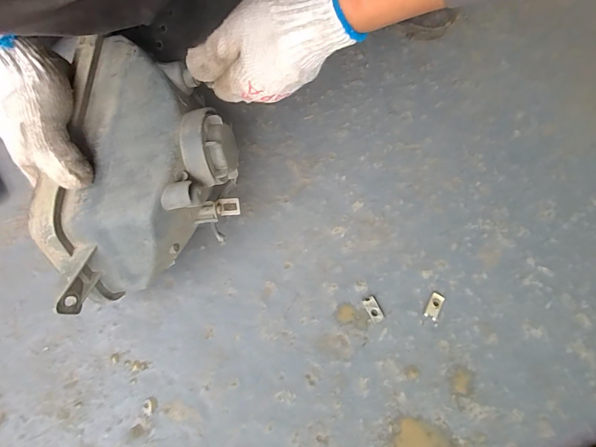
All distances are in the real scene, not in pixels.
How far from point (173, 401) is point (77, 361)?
0.10 meters

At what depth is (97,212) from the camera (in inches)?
10.17

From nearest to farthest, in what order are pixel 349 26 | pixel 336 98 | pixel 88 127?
pixel 349 26 < pixel 88 127 < pixel 336 98

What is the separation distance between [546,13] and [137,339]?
625mm

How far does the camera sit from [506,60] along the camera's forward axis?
0.42 metres

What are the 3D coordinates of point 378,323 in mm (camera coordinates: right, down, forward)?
(75, 92, 326)

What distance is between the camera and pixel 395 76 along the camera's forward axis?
16.26 inches

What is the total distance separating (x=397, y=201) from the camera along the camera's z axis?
0.37 m

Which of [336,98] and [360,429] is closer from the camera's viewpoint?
[360,429]

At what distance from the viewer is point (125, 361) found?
0.33 m

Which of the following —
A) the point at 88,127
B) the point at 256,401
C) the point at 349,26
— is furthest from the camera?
the point at 256,401

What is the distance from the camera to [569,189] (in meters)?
0.36

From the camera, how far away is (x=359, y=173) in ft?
1.23

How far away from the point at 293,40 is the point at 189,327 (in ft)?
0.87

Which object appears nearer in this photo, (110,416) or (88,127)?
(88,127)

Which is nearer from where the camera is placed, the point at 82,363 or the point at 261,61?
the point at 261,61

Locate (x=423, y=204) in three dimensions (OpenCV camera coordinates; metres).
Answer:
(0.134, -0.021, 0.363)

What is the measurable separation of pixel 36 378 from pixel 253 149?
11.63 inches

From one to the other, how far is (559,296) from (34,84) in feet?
1.58

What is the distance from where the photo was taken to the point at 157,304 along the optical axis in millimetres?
342

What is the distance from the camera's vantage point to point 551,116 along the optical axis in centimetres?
39.0

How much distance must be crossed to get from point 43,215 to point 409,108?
14.68 inches

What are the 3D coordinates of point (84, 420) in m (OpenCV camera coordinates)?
(-0.185, 0.170, 0.314)
